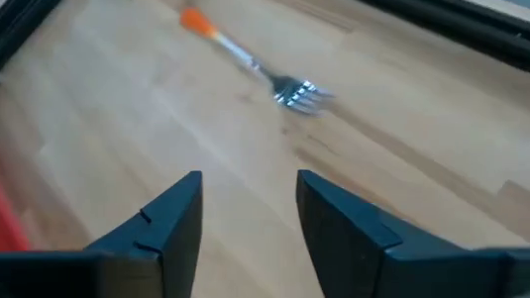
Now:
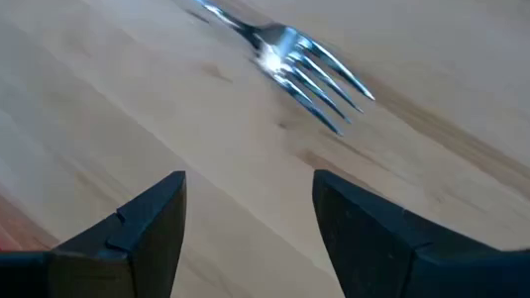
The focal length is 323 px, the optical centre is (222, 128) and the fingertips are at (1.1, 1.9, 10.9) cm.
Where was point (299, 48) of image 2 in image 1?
[301, 88]
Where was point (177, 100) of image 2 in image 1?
[218, 116]
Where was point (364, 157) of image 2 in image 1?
[332, 151]
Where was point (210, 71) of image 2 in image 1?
[244, 99]
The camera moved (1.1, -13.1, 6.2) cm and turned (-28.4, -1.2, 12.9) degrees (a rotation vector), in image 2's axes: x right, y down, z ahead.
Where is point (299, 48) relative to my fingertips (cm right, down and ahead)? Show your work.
In image 1: (301, 88)
Lens distortion: small
Corrected for the turn = (301, 88) rotated by (28.4, 1.2, -12.9) degrees = (293, -126)
Disparity in y = -126 - 48 = -174 px
Pixels from centre = -126 - 128 = -254 px
Depth = (focal length · move down - pixels from centre · move ahead) / disparity = (323 · (-13.1) - (-254) · 6.2) / (-174) = (-4231.3 - (-1574.8)) / (-174) = -2656.5 / (-174) = 15.3 cm
Right of the camera = (x - centre x) · depth / focal length = (299 - 222) · 15.3 / 323 = 3.6 cm
Down from the camera = (y - centre y) · depth / focal length = (48 - 128) · 15.3 / 323 = -3.8 cm
From the fingertips = (right, down, depth) - fingertips = (3.6, -3.8, 15.3) - (1.1, 1.9, 10.9) = (2.5, -5.7, 4.4) cm
If I closed now, would that point be between the fingertips? no
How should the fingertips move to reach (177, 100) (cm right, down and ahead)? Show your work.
In image 1: (218, 116)
Lens distortion: small
Corrected for the turn = (218, 116) rotated by (28.4, 1.2, -12.9) degrees = (202, -60)
Disparity in y = -60 - 100 = -160 px
Pixels from centre = -60 - 128 = -188 px
Depth = (focal length · move down - pixels from centre · move ahead) / disparity = (323 · (-13.1) - (-188) · 6.2) / (-160) = (-4231.3 - (-1165.6)) / (-160) = -3065.7 / (-160) = 19.2 cm
Right of the camera = (x - centre x) · depth / focal length = (177 - 222) · 19.2 / 323 = -2.7 cm
Down from the camera = (y - centre y) · depth / focal length = (100 - 128) · 19.2 / 323 = -1.7 cm
From the fingertips = (right, down, depth) - fingertips = (-2.7, -1.7, 19.2) - (1.1, 1.9, 10.9) = (-3.8, -3.6, 8.3) cm
If I closed now, would that point be between the fingertips? no
